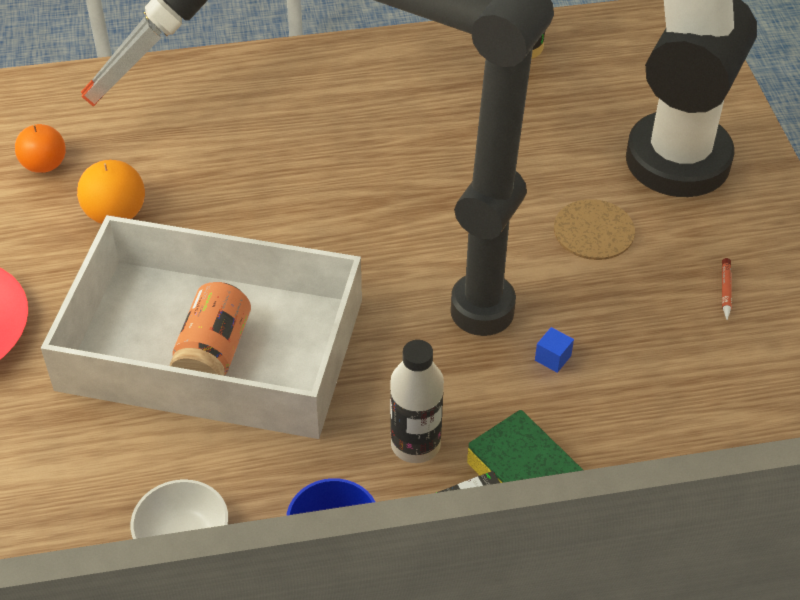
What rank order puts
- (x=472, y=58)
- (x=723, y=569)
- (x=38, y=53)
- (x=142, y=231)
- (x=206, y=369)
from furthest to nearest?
(x=38, y=53) > (x=472, y=58) > (x=142, y=231) > (x=206, y=369) > (x=723, y=569)

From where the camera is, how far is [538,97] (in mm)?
1830

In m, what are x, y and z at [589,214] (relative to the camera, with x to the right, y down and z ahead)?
(0.232, -0.105, 1.683)

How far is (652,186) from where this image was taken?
5.600 feet

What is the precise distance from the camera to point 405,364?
4.429 feet

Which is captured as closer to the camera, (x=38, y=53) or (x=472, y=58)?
(x=472, y=58)

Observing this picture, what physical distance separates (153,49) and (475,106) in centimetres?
121.3

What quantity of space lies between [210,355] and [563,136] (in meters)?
0.58

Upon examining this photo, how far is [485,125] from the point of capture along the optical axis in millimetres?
1344

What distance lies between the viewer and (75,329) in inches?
60.03

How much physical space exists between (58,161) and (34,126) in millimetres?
52

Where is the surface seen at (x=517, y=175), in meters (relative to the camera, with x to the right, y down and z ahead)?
(0.123, -0.130, 1.438)

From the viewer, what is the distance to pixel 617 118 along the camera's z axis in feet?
5.92

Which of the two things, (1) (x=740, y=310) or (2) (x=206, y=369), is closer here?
(2) (x=206, y=369)

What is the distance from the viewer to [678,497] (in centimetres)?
89.2

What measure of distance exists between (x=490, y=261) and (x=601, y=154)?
13.70 inches

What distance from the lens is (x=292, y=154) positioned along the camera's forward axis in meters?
1.76
